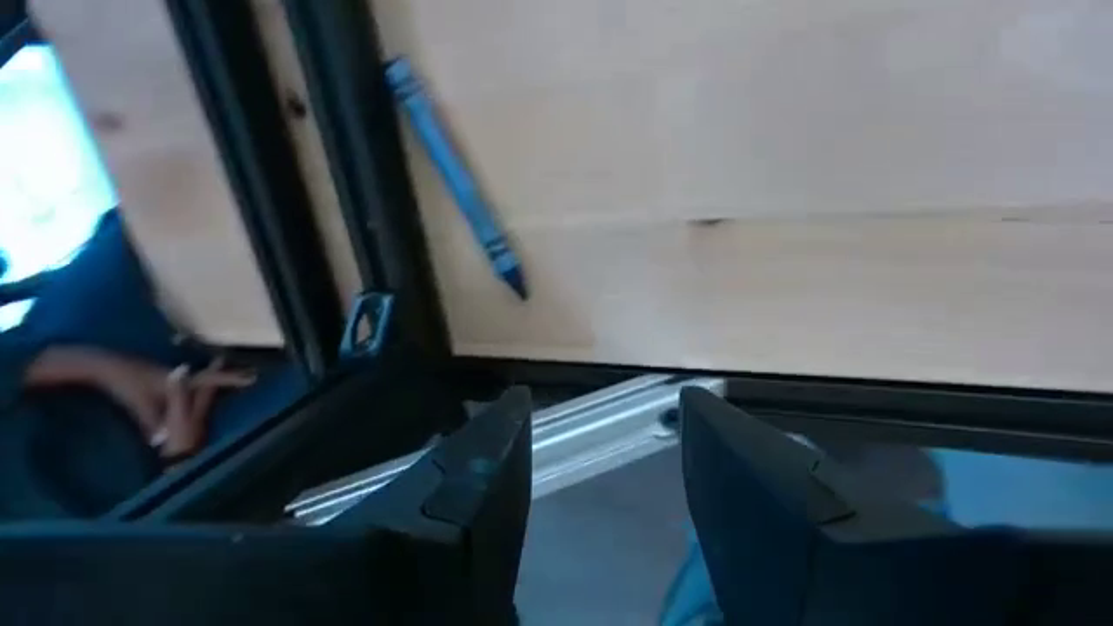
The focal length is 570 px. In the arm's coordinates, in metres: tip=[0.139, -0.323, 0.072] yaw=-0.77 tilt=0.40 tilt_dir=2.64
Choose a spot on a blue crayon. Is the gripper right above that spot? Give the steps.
Blue crayon: pixel (456, 174)
Where the gripper would land: (693, 269)
Offset right in the picture ≈ -0.084 m
Offset up in the picture ≈ 0.023 m
Picture right, in the arm's axes = (cos(yaw), sin(yaw)) = (cos(-0.77), sin(-0.77)) = (0.718, -0.696)
Picture up, in the arm's axes = (-sin(yaw), cos(yaw)) = (0.696, 0.718)
Move = offset right × picture right + offset up × picture up = -0.084 × (0.718, -0.696) + 0.023 × (0.696, 0.718) = (-0.044, 0.075) m
Goal = tip + move = (0.139, -0.323) + (-0.044, 0.075) = (0.095, -0.248) m
Distance to move = √((-0.044)² + 0.075²) = 0.087 m
Lined up (within 0.02 m)? 0.087 ≥ 0.02, so no
